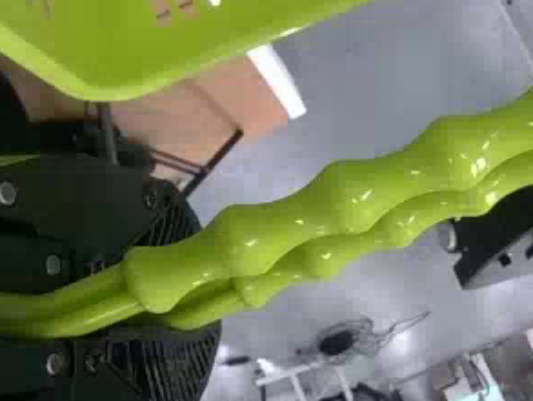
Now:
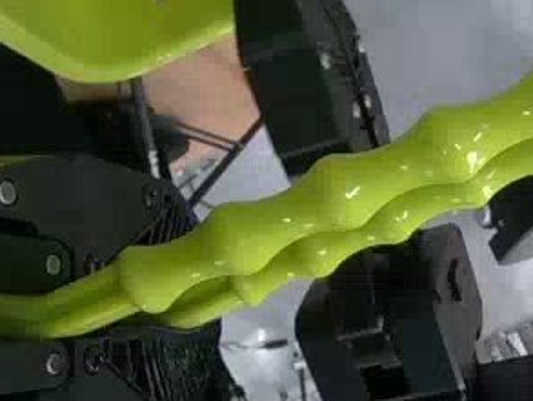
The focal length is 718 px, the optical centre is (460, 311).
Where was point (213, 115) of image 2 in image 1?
[181, 141]
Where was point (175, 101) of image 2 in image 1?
[143, 126]
